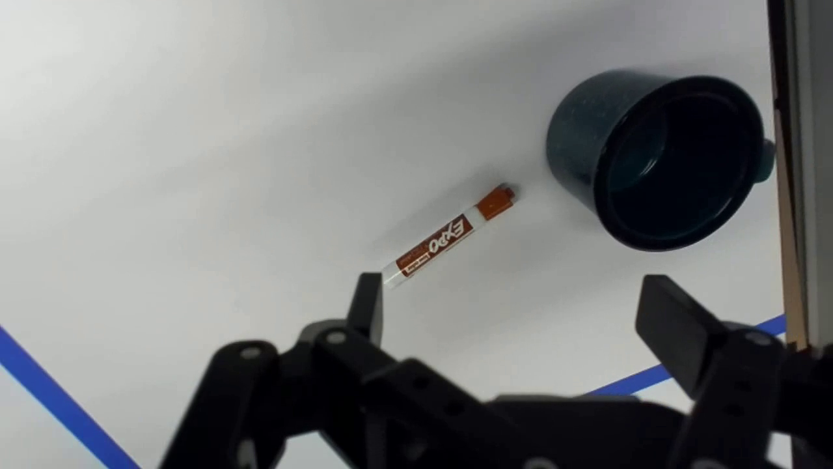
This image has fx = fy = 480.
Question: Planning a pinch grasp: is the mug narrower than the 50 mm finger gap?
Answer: No.

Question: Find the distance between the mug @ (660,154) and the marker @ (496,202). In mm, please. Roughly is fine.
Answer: 122

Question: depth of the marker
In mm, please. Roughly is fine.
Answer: 356

